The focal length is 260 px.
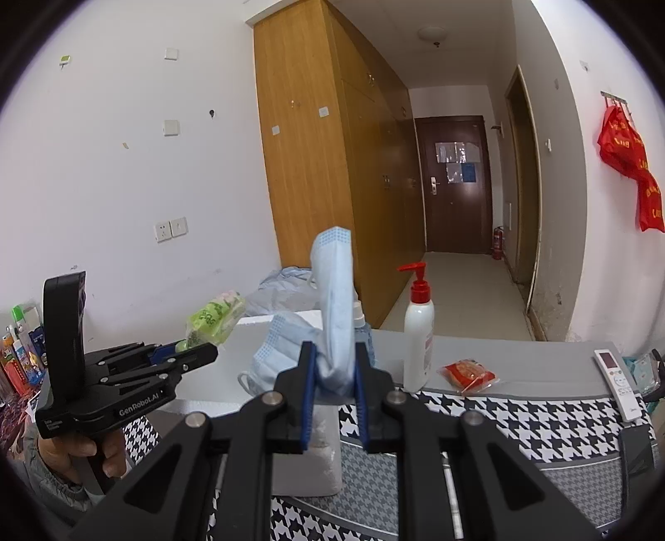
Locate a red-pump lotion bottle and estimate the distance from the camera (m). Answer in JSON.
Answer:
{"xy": [417, 333], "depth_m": 0.326}

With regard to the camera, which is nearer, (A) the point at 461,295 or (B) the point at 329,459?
(B) the point at 329,459

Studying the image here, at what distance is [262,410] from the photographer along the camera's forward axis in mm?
71

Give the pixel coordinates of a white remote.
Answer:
(619, 382)

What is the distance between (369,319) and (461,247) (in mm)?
2527

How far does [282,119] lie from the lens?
1.352m

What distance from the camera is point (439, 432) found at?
0.207ft

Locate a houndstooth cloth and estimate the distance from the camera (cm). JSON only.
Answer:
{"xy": [519, 420], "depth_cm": 24.8}

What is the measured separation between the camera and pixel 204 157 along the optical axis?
1.131m

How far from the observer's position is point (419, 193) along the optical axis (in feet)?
10.606

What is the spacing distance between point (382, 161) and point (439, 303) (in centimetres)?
133.0

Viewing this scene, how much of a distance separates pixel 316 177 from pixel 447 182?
263.3 centimetres

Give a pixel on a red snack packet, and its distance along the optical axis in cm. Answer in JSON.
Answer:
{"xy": [469, 374], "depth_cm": 34.0}

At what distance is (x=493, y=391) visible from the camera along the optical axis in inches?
12.48

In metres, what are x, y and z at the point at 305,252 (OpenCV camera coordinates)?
(-0.181, -0.200, 1.659)

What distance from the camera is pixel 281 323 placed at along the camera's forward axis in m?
0.145

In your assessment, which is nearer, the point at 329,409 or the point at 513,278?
the point at 329,409

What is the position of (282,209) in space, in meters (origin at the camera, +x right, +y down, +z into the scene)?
(-0.333, -0.489, 1.613)

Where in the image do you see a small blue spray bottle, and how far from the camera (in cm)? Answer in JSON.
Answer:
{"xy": [366, 333], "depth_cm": 41.5}

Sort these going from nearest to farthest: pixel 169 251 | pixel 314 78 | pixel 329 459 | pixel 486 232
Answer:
pixel 329 459, pixel 169 251, pixel 314 78, pixel 486 232

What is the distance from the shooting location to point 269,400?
7.6 cm

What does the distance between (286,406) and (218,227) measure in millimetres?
1405
